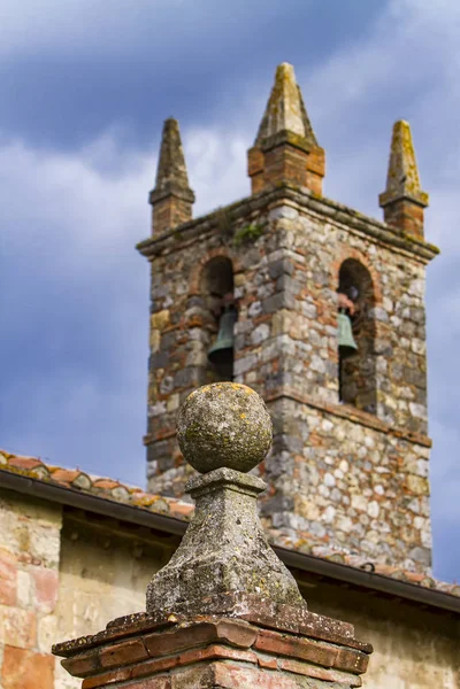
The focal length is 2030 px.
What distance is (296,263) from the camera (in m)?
23.4

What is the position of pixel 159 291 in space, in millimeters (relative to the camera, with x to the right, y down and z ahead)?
(-888, -671, 25476)

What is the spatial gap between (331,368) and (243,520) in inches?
709

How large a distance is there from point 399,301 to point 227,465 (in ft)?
65.2

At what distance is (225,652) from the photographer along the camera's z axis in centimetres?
478

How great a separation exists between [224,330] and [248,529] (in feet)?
62.2

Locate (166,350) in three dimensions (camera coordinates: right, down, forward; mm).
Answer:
(-778, 77, 24721)

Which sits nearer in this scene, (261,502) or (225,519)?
(225,519)

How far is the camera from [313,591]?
1234cm

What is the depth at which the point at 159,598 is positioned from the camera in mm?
5141

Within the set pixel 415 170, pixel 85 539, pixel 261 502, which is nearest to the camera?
pixel 85 539

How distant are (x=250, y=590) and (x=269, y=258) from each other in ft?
60.7

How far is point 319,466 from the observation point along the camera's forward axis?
2245 cm

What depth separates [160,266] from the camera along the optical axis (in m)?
25.6

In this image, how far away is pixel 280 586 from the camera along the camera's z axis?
202 inches

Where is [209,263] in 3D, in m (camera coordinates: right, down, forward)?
(-0.24, -0.99, 24.70)

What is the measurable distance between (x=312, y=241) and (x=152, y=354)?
264 centimetres

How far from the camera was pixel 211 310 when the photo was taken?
2459 cm

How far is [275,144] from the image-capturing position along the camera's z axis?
940 inches

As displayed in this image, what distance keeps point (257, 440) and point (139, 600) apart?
19.8 feet

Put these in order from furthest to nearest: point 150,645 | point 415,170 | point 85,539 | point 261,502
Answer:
point 415,170
point 261,502
point 85,539
point 150,645

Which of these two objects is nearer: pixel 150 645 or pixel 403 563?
pixel 150 645

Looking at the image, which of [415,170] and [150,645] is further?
[415,170]
